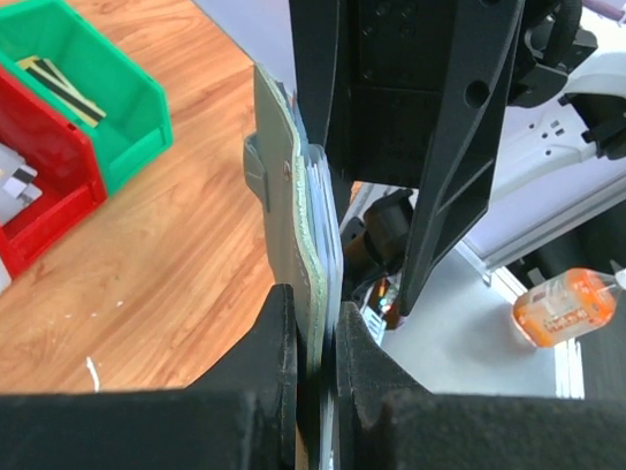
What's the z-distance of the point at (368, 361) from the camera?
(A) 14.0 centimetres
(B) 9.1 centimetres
B

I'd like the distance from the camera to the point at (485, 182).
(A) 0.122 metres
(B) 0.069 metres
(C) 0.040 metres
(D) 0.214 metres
D

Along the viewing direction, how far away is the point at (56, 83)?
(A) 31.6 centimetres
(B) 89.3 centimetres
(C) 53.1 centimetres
C

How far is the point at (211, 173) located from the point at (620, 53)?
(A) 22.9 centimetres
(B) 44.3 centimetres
B

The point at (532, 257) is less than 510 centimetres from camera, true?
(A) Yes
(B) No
A

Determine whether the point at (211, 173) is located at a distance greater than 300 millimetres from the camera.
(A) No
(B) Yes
B

